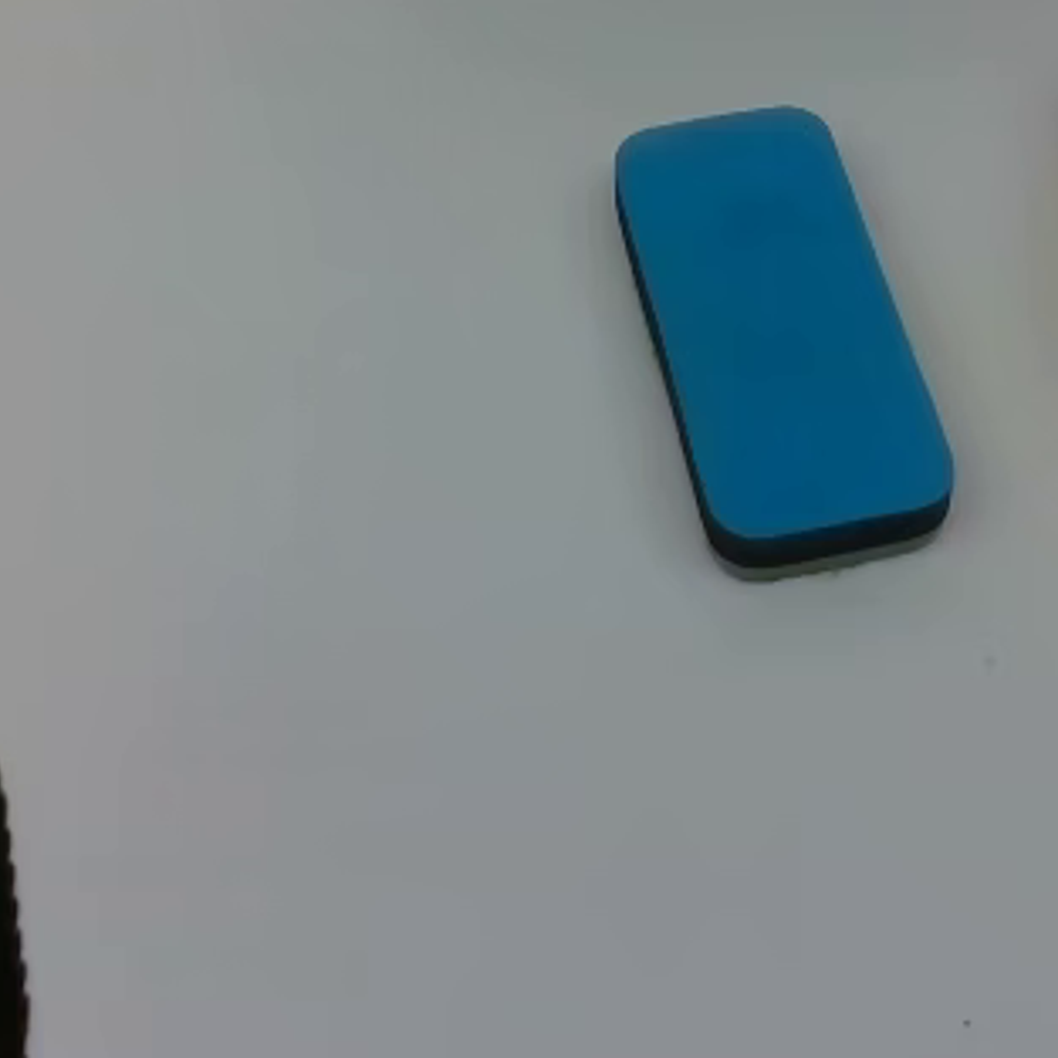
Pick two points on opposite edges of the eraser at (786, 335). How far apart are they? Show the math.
Actual size ≈ 5.0 cm
Endpoints: (662, 371), (896, 304)
Apparent size = √((896 - 662)² + (371 - 304)²) = 243 px
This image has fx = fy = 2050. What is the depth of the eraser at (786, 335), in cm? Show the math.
Distance = focal length × actual size / apparent size = 2050 × 5.0 / 243 = 42.2 cm
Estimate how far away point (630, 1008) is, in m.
0.35
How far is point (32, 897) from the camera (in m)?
0.37
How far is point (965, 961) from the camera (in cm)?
35.7
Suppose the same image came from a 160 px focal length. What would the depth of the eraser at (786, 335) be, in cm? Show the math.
Distance = focal length × actual size / apparent size = 160 × 5.0 / 243 = 3.3 cm
